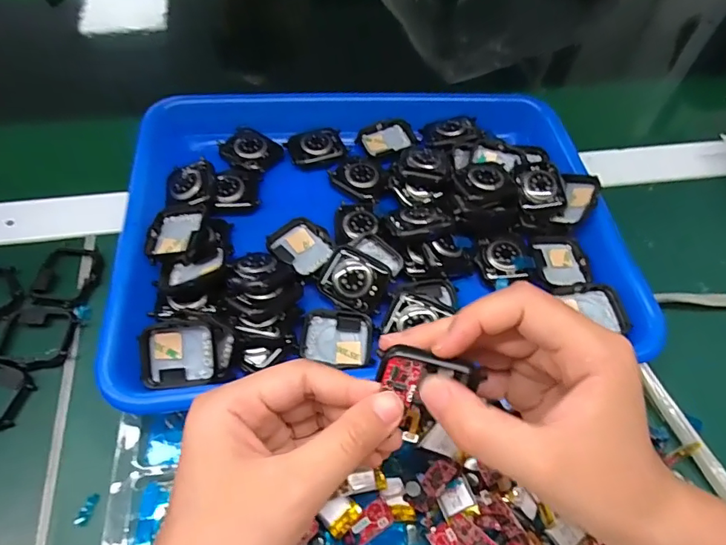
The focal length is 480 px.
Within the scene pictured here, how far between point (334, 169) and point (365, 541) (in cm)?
24.9

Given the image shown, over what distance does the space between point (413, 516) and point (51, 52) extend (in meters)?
1.537

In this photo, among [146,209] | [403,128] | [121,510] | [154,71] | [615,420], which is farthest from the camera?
[154,71]

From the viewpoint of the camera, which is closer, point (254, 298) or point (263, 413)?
point (263, 413)

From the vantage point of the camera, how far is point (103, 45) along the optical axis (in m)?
1.385

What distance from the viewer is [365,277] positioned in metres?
0.301

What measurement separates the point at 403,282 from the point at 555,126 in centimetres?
19.1

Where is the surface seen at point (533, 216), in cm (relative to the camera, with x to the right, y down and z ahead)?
(12.1, -4.0, 34.3)

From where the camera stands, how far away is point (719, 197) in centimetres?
38.3

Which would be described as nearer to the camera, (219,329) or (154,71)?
(219,329)

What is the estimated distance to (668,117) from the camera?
935 mm

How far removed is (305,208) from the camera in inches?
14.17

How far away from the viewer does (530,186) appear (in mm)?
344

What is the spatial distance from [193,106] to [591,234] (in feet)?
1.016

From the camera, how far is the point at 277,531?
170mm

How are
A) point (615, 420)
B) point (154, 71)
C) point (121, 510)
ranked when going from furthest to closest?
point (154, 71)
point (121, 510)
point (615, 420)

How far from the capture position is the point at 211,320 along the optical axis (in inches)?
10.67

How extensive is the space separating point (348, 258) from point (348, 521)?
0.150 meters

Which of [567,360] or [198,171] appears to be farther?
[198,171]

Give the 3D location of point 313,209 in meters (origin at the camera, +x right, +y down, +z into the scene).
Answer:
(-0.037, -0.047, 0.361)

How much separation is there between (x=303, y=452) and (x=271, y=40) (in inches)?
36.92

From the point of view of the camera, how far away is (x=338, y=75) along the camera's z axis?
3.412 ft

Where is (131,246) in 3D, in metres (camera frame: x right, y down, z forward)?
(-0.144, -0.016, 0.301)
